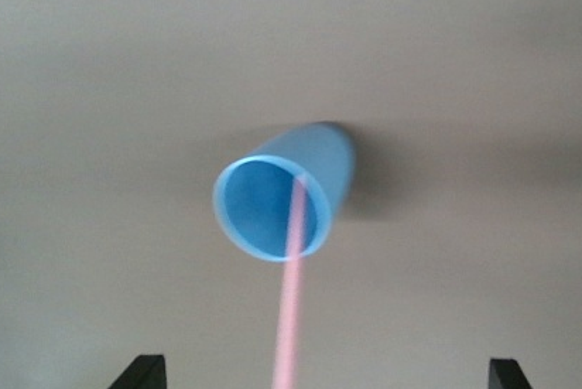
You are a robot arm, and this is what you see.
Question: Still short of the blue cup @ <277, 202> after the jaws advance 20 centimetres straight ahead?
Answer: Yes.

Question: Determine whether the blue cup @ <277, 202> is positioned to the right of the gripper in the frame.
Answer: No.

